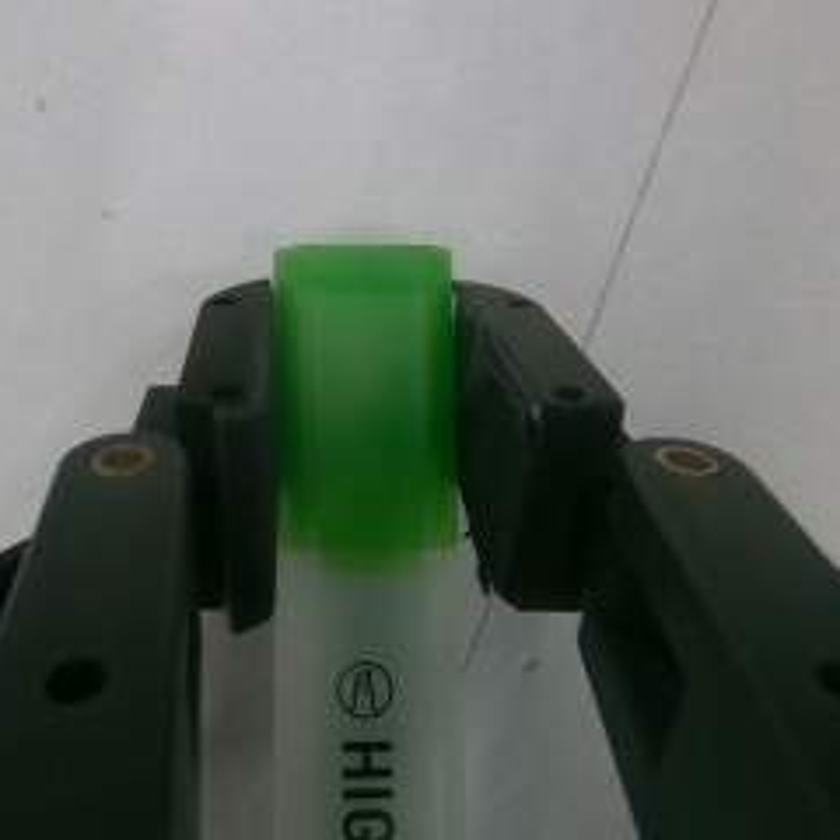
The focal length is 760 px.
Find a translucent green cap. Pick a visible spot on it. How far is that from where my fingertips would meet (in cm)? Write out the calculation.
Where the fingertips would meet: at (345, 387), depth ≈ 10.8 cm
Translucent green cap: at (365, 341), depth ≈ 9.0 cm
Forward = object depth - fingertip depth = 9.0 - 10.8 = -1.8 cm
Right of the fingertips ≈ 0.2 cm
Down from the fingertips ≈ -0.5 cm
Total distance = √(forward² + right² + down²) = √((-1.8)² + 0.2² + (-0.5)²) = 1.9 cm
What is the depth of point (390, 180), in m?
0.11
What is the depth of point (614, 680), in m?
0.08
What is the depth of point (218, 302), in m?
0.10
